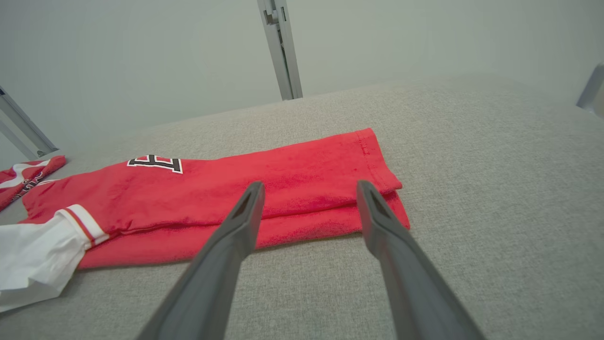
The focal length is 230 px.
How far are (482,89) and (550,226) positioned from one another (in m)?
0.270

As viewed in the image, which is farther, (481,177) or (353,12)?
(353,12)

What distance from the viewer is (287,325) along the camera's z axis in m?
0.158

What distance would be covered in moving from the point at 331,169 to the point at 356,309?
0.120 metres

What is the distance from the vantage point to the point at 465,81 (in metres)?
0.392

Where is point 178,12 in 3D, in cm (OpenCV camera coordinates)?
(-34.9, -44.2, 64.2)

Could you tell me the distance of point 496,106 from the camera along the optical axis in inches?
12.18

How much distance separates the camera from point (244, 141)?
33.3 centimetres

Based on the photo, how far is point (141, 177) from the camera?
262 mm

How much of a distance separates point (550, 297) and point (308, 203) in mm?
177

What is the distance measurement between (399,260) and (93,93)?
1.074 meters

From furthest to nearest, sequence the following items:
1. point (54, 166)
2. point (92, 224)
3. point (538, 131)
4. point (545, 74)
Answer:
point (545, 74) > point (54, 166) > point (538, 131) > point (92, 224)

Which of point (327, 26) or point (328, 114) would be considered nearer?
point (328, 114)

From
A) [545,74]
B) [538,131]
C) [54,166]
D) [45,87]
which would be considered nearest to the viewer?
[538,131]

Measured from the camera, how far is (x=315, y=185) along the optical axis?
216 mm

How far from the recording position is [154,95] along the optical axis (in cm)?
78.9

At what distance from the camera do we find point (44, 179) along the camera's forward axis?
37.3 centimetres

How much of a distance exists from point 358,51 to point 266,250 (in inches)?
26.79

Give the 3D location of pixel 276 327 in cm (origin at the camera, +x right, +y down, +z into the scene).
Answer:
(-1.8, 10.9, 15.9)

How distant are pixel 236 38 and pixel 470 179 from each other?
2.315 feet

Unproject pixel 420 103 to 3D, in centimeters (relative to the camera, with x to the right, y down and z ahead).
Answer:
(17.6, -9.7, 34.3)

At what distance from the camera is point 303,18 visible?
648 millimetres
